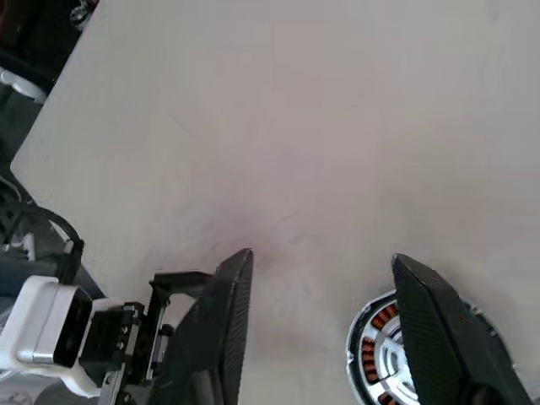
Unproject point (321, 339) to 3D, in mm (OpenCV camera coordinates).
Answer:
(40, 101, 241)

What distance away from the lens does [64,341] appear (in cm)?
17.6

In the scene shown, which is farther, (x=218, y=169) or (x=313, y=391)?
(x=218, y=169)

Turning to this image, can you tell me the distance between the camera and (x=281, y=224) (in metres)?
0.275

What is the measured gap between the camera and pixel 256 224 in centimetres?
28.5

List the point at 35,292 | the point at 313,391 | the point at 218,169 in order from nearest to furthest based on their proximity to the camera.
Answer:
the point at 35,292, the point at 313,391, the point at 218,169

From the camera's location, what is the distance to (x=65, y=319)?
0.579 feet

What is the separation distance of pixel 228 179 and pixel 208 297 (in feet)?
0.780

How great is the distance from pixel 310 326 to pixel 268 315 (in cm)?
3.6

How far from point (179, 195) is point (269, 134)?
4.35 inches

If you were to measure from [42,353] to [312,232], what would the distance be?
18.4 centimetres

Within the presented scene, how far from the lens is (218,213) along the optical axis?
1.001ft

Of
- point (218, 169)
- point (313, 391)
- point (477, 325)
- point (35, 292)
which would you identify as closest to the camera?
point (477, 325)

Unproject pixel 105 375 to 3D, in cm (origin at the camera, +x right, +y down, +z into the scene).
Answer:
(-9.7, 10.6, 19.8)

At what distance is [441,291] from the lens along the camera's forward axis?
7.8 centimetres

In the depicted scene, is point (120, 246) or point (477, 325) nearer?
point (477, 325)

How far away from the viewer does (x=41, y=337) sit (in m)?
0.168

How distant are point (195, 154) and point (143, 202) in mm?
81

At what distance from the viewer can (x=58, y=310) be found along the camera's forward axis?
7.00 inches

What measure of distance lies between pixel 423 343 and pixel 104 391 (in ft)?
0.626

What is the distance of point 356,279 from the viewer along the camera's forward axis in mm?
238

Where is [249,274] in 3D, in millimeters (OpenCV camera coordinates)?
(-5, 20, 91)
